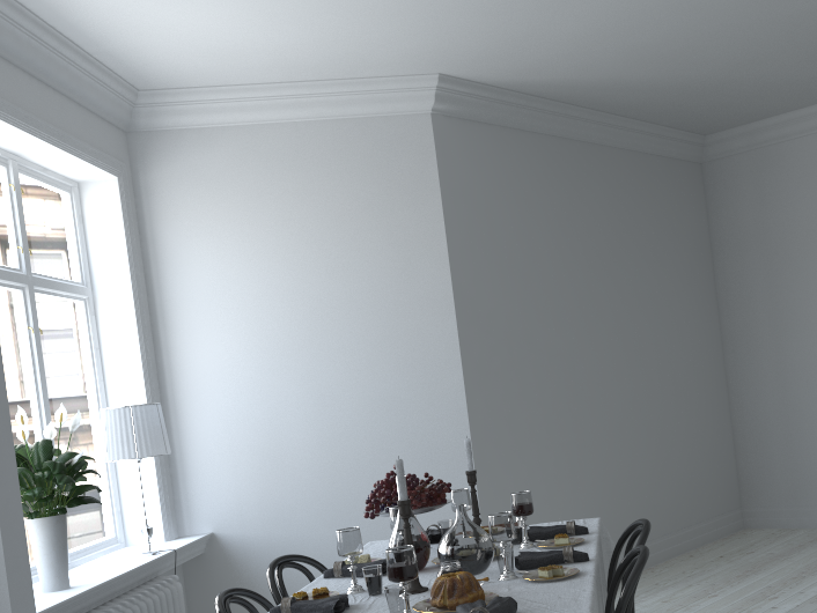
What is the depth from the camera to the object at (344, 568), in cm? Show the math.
Opposite edges: (324, 572), (386, 571)
Actual size across the view ≈ 22.5 cm
Apparent size = √((386 - 324)² + (572 - 571)²) = 62 px
Focal length ≈ 1030 px
Depth = focal length × actual size / apparent size = 1030 × 22.5 / 62 = 373.8 cm
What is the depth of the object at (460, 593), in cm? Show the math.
Opposite edges: (430, 591), (484, 591)
Actual size across the view ≈ 15.8 cm
Apparent size = 484 - 430 = 54 px
Depth = focal length × actual size / apparent size = 1030 × 15.8 / 54 = 301.4 cm
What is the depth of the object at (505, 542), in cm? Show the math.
Opposite edges: (501, 512), (504, 580)
Actual size across the view ≈ 22.4 cm
Apparent size = √((504 - 501)² + (580 - 512)²) = 68 px
Depth = focal length × actual size / apparent size = 1030 × 22.4 / 68 = 339.3 cm
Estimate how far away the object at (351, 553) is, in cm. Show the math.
Opposite edges: (347, 527), (357, 594)
Actual size across the view ≈ 22.7 cm
Apparent size = √((357 - 347)² + (594 - 527)²) = 68 px
Depth = focal length × actual size / apparent size = 1030 × 22.7 / 68 = 343.8 cm
